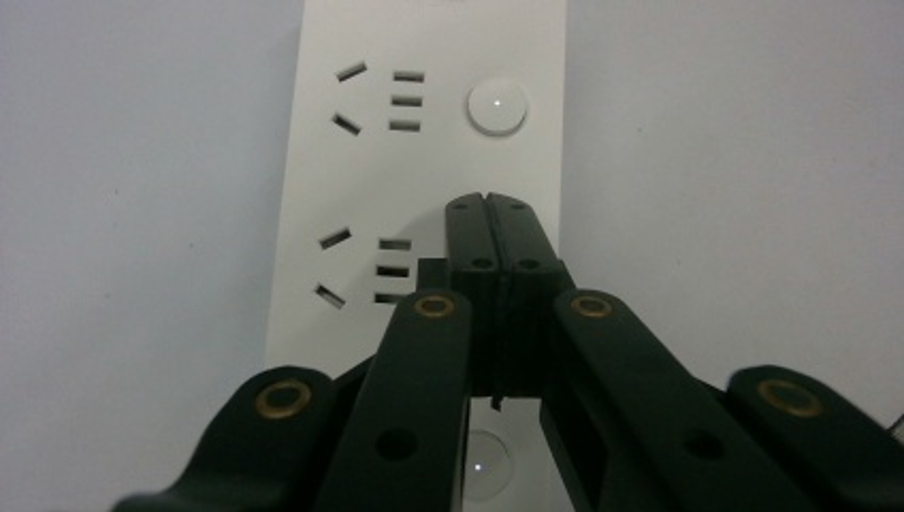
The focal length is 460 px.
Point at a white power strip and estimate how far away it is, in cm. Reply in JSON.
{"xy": [431, 75], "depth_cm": 11.6}
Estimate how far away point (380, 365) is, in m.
0.063
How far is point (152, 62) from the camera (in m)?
0.150
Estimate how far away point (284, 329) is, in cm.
10.8
